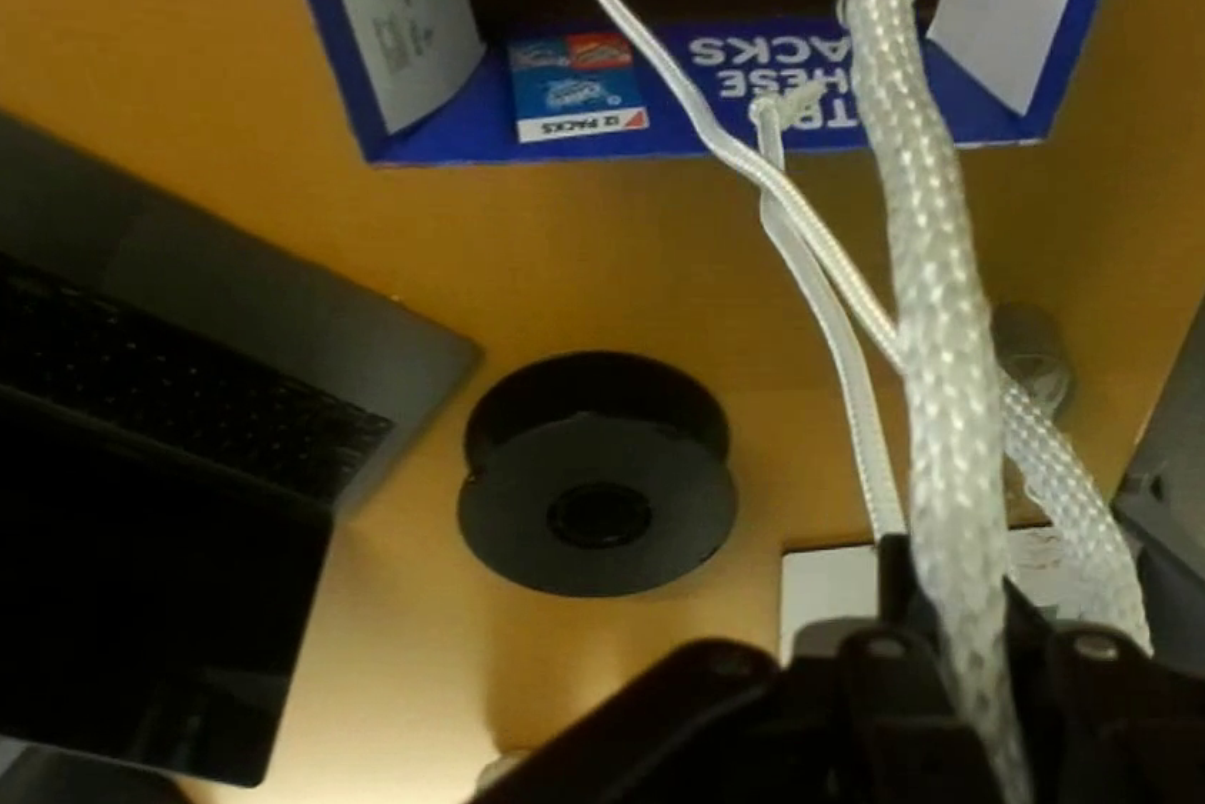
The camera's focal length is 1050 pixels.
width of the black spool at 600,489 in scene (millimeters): 175
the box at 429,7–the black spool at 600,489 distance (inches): 16.2
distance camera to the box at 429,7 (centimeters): 35.7
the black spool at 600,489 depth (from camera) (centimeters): 73.0
